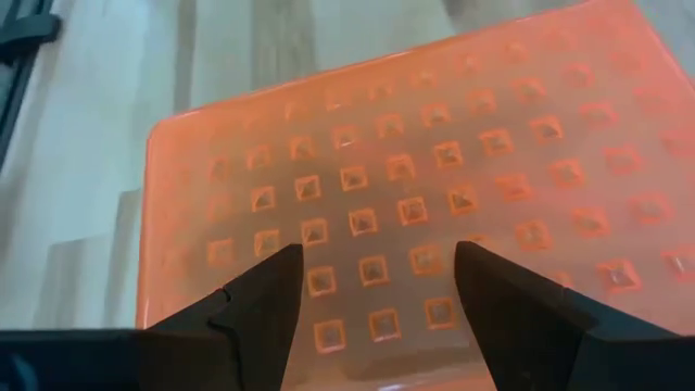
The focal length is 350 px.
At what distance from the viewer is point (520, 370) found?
75mm

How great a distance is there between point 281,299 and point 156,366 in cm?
4.4

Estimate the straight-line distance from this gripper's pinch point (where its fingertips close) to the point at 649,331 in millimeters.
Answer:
65

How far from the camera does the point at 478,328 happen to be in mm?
93

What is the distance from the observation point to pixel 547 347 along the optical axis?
6.6 centimetres

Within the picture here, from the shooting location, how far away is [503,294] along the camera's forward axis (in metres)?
0.08

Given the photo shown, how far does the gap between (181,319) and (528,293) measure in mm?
67

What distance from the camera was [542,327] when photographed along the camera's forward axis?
6.8 centimetres

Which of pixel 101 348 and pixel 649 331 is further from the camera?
pixel 649 331

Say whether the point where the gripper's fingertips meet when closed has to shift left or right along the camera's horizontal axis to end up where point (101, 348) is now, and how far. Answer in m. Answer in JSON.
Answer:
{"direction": "left", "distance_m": 0.036}

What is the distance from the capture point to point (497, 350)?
84 mm

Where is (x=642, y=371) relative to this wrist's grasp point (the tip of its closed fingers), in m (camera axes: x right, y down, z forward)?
(0.029, 0.005, -0.062)

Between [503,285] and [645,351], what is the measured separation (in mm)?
34

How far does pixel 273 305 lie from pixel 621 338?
6.3cm

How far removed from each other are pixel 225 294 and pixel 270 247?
0.07 metres

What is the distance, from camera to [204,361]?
0.05 metres

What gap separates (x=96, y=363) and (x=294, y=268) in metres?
0.06

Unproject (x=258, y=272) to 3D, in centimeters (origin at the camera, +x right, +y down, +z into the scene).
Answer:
(-2.1, 1.7, 8.4)

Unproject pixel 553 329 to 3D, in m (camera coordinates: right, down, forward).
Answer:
(0.038, 0.024, 0.065)

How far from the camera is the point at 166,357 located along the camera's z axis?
4.0 centimetres

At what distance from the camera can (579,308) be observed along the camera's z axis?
2.60 inches

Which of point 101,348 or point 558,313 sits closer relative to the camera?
point 101,348

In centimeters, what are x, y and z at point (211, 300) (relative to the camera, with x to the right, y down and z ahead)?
(-2.7, 2.0, 6.9)
